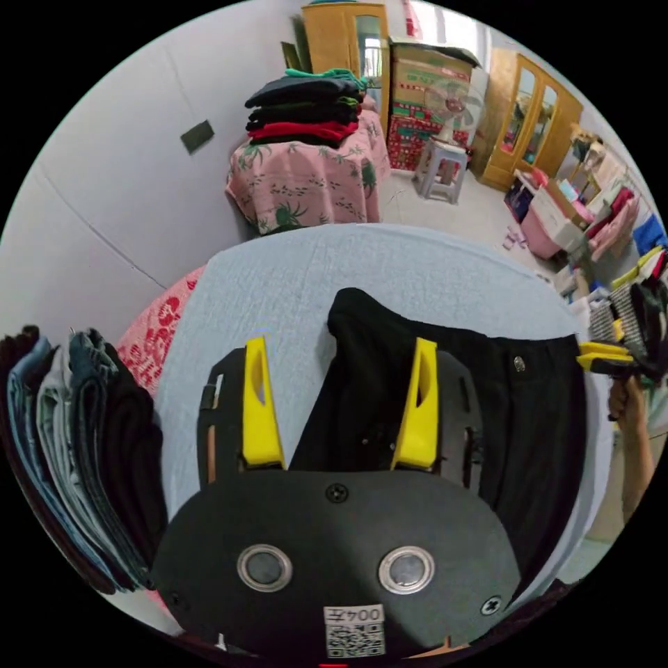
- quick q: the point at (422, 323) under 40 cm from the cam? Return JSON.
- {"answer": true}
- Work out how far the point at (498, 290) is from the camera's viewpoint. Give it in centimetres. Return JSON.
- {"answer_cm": 19.3}
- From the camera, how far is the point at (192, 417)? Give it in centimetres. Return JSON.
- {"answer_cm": 17.3}
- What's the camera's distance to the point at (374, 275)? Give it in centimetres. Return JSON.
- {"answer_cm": 20.6}
